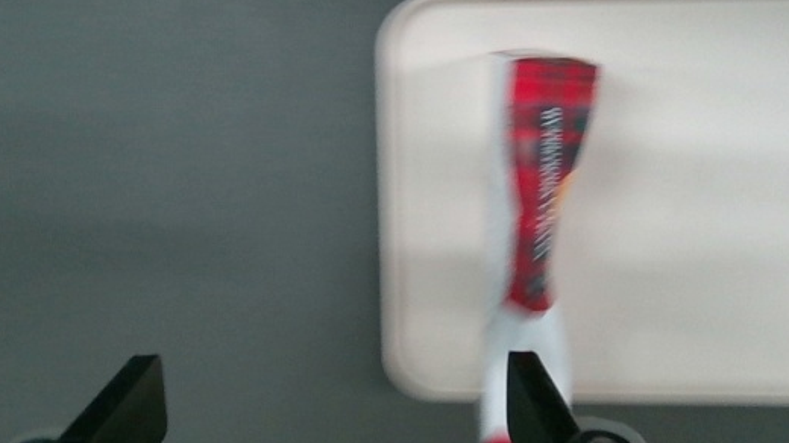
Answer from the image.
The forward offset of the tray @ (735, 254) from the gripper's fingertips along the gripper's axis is 203 mm.
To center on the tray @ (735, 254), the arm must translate right.
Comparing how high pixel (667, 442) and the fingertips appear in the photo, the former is lower.
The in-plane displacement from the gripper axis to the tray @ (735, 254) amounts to 242 mm right and 36 mm down.
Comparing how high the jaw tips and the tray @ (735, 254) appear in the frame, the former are lower.
